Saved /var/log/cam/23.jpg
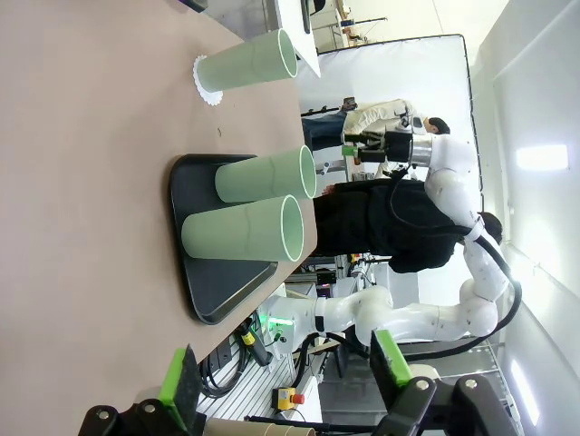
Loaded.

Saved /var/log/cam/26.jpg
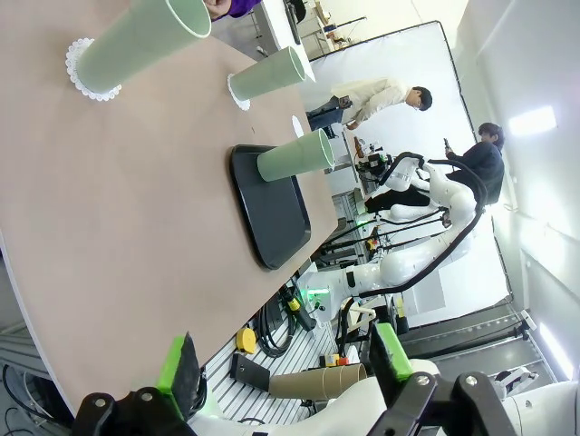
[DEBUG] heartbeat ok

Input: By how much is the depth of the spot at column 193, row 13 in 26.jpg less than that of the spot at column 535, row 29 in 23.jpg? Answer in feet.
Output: 6.9
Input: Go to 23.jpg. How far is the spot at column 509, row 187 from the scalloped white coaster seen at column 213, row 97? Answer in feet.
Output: 14.7
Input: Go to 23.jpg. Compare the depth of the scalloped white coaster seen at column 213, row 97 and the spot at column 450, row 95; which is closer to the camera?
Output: scalloped white coaster seen at column 213, row 97
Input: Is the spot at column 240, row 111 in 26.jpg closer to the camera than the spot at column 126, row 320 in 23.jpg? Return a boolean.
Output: false
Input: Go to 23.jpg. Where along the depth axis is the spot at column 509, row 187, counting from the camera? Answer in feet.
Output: 12.2
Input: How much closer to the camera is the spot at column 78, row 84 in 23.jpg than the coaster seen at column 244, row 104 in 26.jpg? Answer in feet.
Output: 1.6
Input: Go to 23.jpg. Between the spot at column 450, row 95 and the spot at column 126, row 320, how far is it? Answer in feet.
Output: 12.9
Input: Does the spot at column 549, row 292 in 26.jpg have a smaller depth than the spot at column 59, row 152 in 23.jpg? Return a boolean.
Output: false
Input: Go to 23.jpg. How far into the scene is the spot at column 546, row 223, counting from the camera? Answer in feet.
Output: 9.6
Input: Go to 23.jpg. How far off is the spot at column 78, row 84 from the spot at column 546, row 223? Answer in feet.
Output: 13.7
